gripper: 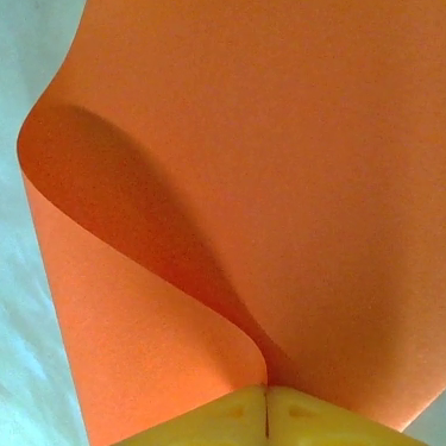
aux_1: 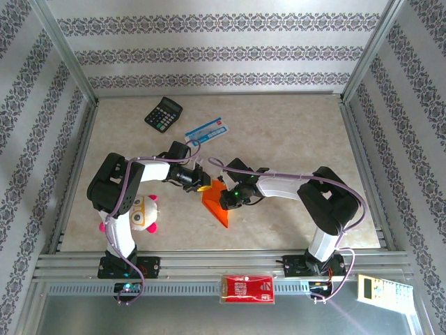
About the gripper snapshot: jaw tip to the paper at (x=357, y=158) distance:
5 centimetres
